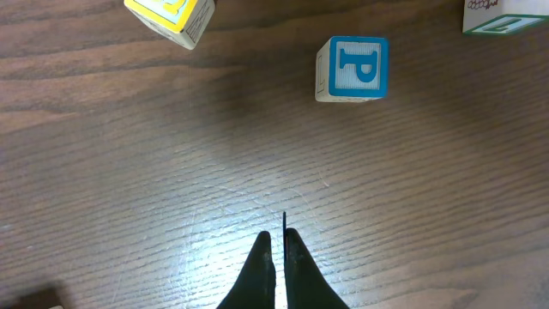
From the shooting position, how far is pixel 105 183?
0.538ft

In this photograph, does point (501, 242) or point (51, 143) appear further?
point (501, 242)

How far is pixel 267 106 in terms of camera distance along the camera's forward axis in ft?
0.545

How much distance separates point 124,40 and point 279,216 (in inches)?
5.39

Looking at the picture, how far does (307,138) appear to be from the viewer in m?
0.169

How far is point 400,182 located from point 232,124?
0.365ft

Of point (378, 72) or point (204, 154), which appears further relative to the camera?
point (204, 154)

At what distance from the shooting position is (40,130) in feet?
0.522

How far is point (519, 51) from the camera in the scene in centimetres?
17.3

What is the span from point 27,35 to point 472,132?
27.0cm

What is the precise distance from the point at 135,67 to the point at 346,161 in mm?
137

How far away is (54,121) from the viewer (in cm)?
15.9

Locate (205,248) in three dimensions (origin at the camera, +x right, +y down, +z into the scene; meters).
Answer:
(-0.041, 0.059, 0.171)

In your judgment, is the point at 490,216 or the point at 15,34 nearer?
the point at 15,34

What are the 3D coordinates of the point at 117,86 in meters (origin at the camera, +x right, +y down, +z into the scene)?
(-0.089, -0.039, 0.160)

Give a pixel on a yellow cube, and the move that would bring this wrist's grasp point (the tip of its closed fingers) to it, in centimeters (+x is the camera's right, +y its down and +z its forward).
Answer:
(172, 13), offset (-4.6, -10.0, 3.5)

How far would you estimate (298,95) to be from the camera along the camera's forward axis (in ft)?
0.547

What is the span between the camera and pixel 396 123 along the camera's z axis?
0.172 m
